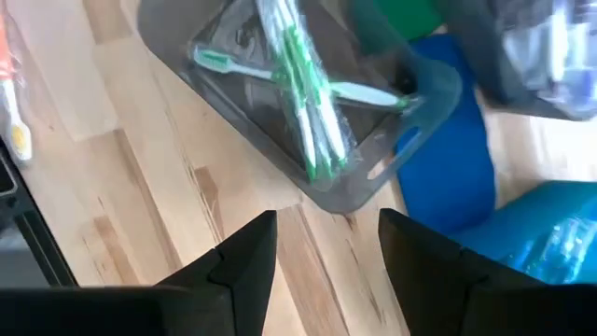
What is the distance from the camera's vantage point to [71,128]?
0.857ft

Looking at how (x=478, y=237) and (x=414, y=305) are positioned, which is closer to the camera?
(x=414, y=305)

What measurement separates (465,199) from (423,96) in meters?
0.135

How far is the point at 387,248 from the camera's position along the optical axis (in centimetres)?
9.7

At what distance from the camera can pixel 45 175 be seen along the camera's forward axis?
26.4 cm

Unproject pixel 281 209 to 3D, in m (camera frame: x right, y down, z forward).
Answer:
(-0.022, 0.041, 0.298)

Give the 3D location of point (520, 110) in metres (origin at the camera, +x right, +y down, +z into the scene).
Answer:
(0.203, -0.053, 0.281)

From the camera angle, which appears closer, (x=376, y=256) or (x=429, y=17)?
(x=429, y=17)

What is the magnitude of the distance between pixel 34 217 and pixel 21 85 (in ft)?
0.375

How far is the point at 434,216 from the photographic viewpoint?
0.318 meters

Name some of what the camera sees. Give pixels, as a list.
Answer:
- shallow clear plastic bin (262, 114)

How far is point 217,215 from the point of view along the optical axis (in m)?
0.291

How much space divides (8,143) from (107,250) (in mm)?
122

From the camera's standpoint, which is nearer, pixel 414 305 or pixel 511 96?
pixel 414 305

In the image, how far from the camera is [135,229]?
11.12 inches

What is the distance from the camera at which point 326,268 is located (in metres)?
0.315

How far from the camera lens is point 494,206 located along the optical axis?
32.9 cm

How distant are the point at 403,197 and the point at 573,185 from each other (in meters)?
0.172
